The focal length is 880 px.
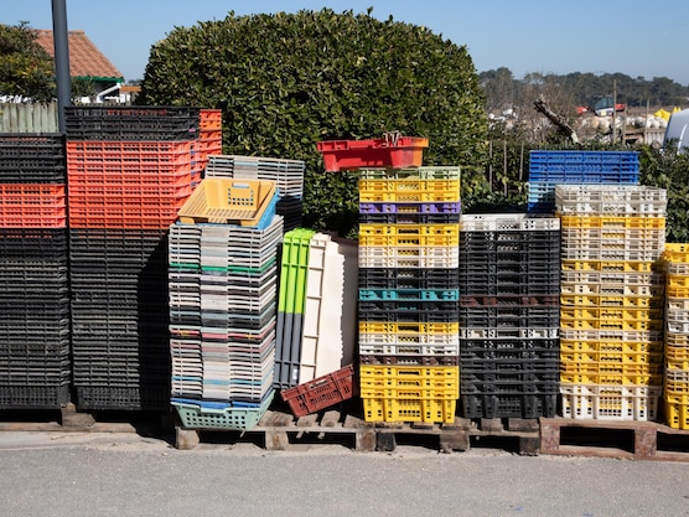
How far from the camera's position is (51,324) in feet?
24.2

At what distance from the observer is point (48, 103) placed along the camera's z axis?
2114 centimetres

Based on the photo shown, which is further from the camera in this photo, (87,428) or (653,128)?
(653,128)

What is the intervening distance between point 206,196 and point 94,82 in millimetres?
28968

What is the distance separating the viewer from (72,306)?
290 inches

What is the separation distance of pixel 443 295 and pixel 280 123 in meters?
3.79

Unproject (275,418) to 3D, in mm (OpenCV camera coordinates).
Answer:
(-555, 1290, 7144)

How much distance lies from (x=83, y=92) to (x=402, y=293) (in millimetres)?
23222

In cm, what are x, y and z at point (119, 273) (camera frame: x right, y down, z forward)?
(-185, 12, 729)

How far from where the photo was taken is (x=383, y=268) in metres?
6.86

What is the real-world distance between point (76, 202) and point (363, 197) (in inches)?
93.8

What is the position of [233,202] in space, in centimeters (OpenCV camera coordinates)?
(-93, -47, 745)

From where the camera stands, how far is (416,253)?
683 cm

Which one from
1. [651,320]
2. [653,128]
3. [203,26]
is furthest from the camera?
[653,128]

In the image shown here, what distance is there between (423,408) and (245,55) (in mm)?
4805

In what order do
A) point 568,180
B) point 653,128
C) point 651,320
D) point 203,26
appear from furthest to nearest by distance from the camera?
point 653,128 > point 203,26 > point 568,180 > point 651,320

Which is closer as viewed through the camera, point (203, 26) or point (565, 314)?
point (565, 314)

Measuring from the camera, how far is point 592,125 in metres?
34.2

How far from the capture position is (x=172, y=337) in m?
6.89

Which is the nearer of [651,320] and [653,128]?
[651,320]

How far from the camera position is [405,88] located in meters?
9.71

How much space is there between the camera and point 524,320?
6885mm

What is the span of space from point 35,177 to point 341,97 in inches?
145
